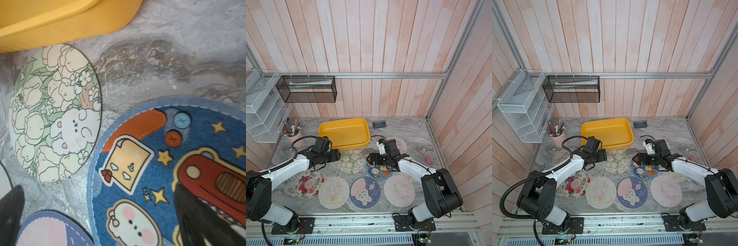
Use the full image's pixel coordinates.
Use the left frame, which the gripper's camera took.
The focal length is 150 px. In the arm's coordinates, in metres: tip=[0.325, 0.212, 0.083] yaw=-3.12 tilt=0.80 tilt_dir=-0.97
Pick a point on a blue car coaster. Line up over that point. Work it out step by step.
Blue car coaster: at (223, 172)
Spot straight below the gripper: (136, 172)
Offset right in the picture ≈ 0.070 m
Offset up in the picture ≈ 0.007 m
Picture right, in the arm's axes = (cos(yaw), sin(yaw)) = (cos(-3.12), sin(-3.12)) = (-1.000, -0.022)
Picture up, in the arm's axes = (-sin(yaw), cos(yaw)) = (0.022, -1.000)
Move = offset right × picture right + offset up × picture up = 0.070 × (-1.000, -0.022) + 0.007 × (0.022, -1.000) = (-0.070, -0.009) m
Target = tip + move = (0.325, 0.212) + (-0.070, -0.009) = (0.255, 0.203) m
Length of the move = √((-0.070)² + (-0.009)²) = 0.071 m
Lined up already (within 0.02 m)? 0.071 ≥ 0.02, so no
